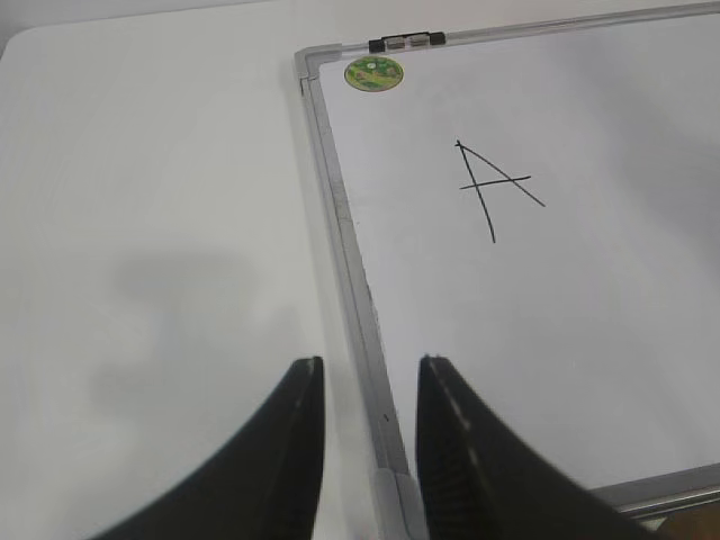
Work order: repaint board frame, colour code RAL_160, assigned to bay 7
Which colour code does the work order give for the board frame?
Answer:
The work order gives the colour code RAL_160.
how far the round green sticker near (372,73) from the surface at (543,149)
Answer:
181 millimetres
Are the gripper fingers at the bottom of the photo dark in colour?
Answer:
Yes, they are black.
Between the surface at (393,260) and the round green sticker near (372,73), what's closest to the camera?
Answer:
The surface at (393,260)
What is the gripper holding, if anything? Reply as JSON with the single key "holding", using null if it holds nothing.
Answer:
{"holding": null}
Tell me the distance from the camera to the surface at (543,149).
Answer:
469 millimetres
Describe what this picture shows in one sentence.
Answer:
A whiteboard with a grey frame, an oval green sticker in its corner and a black letter A drawn on it lies on a white surface, with two dark gripper fingers in the foreground.
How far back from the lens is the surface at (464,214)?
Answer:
425 millimetres
